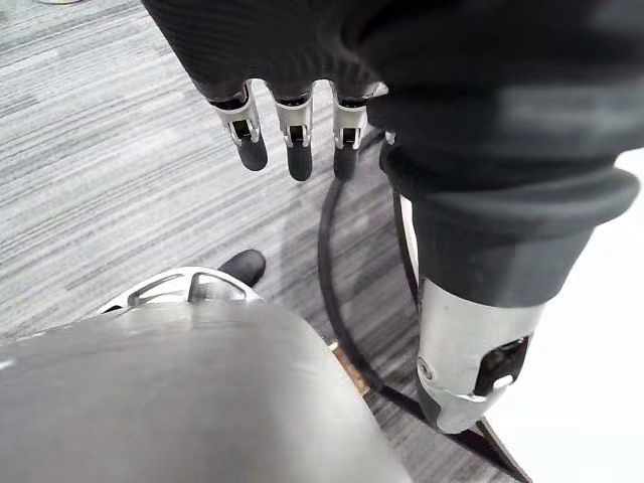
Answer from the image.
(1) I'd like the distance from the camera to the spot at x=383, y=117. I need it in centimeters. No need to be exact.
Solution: Depth: 7 cm.
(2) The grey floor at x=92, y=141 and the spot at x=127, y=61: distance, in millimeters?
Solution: The distance is about 181 mm.
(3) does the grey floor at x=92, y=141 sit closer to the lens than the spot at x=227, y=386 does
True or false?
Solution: false
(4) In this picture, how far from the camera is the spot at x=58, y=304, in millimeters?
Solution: Roughly 502 mm from the viewpoint.
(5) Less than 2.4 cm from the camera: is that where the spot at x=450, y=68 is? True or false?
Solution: false
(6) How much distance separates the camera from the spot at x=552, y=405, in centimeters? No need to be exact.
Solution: Roughly 20 cm.
